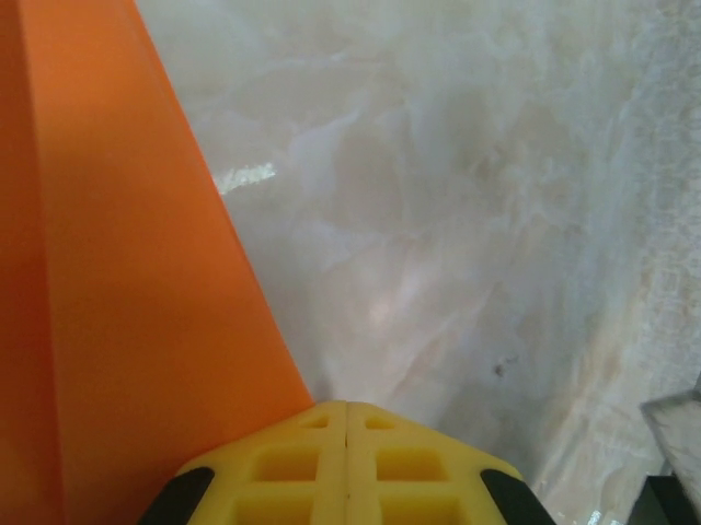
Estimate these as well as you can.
- From the camera's point of view, which is nearer: point (138, 442) or point (553, 255)?
- That would be point (138, 442).
- Of the two, point (424, 120) and point (142, 243), which one is farther back?
- Looks like point (424, 120).
- Q: distance between point (553, 255) and point (612, 331)? A rough figure will do.
- About 92 millimeters.
